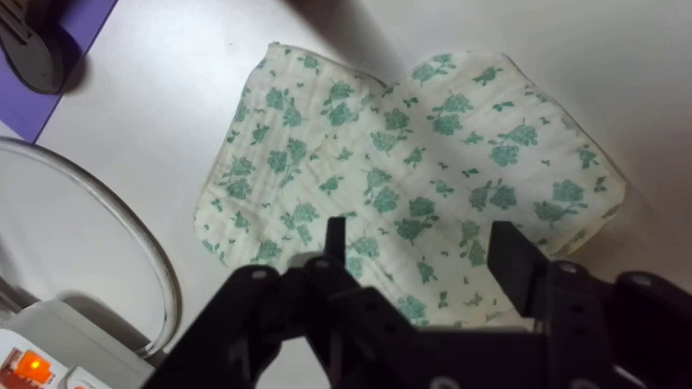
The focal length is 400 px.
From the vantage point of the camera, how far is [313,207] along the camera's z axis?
0.790 ft

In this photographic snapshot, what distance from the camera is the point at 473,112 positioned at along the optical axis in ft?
0.730

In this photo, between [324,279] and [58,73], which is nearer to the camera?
[324,279]

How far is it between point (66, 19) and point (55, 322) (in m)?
0.202

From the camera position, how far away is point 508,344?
0.301 feet

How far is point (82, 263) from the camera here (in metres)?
0.293

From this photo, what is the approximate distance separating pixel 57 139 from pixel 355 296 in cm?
26.7

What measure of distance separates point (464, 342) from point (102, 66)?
26.5 centimetres

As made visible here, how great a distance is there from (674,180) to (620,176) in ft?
0.098

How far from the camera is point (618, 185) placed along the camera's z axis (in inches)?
8.52

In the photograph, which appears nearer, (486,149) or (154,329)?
(486,149)

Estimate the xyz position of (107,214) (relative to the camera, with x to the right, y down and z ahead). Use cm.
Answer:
(-16.7, 1.3, 27.7)

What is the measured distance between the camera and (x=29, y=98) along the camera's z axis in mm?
261

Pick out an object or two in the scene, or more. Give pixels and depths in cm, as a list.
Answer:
- cloth [400,172]: 22.6 cm

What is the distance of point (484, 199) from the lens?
221mm

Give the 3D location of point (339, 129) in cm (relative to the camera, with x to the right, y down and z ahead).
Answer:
(-0.5, -3.9, 23.2)

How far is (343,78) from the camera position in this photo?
0.226 metres

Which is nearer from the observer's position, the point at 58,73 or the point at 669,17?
the point at 669,17
